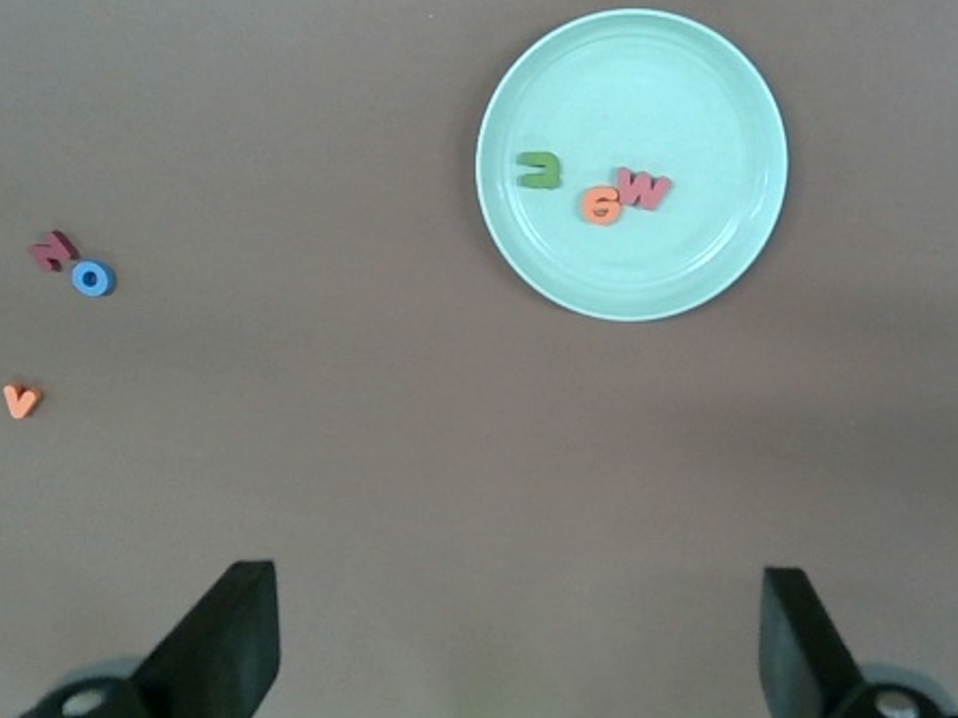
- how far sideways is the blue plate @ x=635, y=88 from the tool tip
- Right: 49 millimetres
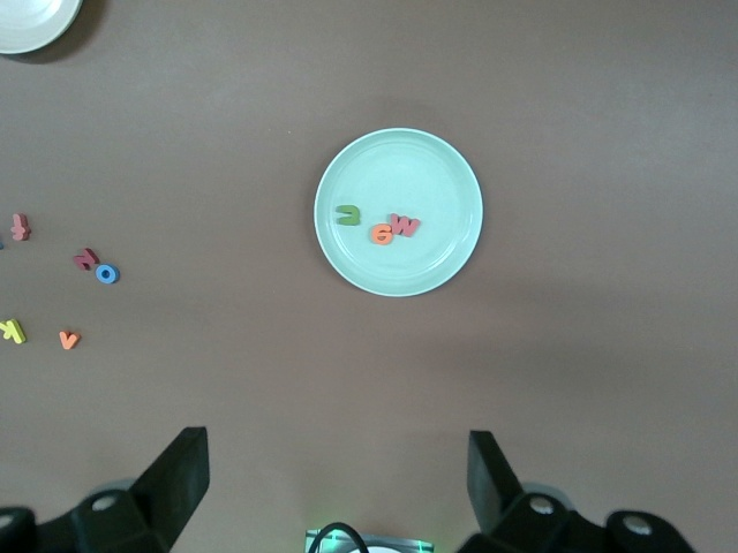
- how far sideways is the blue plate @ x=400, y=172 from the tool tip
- Right: 49 millimetres
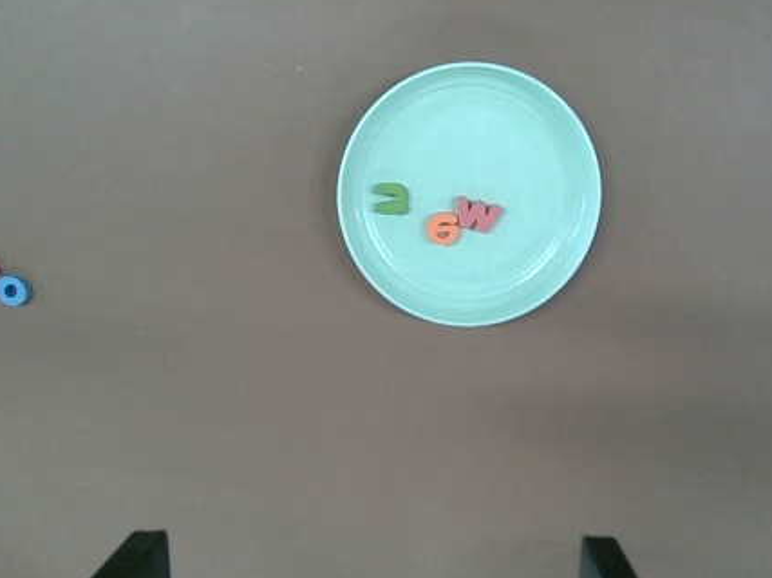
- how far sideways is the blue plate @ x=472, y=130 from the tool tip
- Right: 49 millimetres
